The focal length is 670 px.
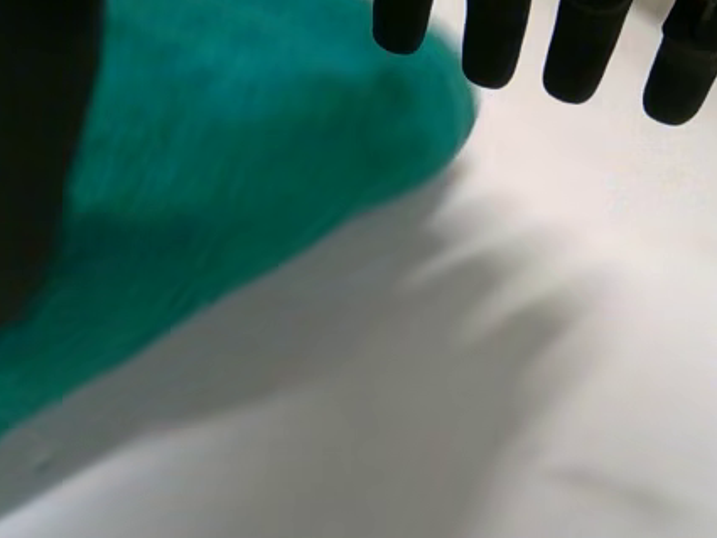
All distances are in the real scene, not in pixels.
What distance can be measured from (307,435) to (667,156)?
28.4cm

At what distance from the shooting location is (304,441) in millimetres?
152

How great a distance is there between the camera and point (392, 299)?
196mm

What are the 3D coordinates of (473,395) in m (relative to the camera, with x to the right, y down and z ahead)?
(0.031, 0.034, 0.179)

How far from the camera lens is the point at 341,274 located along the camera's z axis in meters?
0.198

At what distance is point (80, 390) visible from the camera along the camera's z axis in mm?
148

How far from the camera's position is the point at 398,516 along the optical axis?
14.6 centimetres

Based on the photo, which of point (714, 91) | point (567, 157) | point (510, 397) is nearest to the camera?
point (510, 397)

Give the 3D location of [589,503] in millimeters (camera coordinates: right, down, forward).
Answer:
(59, 60, 166)

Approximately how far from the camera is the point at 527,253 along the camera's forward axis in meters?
0.237

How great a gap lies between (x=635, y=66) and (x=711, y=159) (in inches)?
4.46

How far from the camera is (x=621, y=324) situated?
0.740 ft

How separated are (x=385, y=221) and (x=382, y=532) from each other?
0.109 meters

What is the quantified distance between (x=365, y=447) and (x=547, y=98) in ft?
0.829

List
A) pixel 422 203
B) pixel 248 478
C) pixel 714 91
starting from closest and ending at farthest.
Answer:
1. pixel 248 478
2. pixel 422 203
3. pixel 714 91

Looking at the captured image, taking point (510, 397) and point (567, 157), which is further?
point (567, 157)

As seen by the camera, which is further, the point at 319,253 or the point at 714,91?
the point at 714,91

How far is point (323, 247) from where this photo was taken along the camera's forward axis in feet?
0.670

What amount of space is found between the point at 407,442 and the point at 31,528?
3.24 inches

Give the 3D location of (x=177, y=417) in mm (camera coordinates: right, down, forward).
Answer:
(-40, 33, 150)

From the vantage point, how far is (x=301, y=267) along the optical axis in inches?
7.68

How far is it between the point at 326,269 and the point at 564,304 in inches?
3.30

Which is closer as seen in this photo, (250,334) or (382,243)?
(250,334)
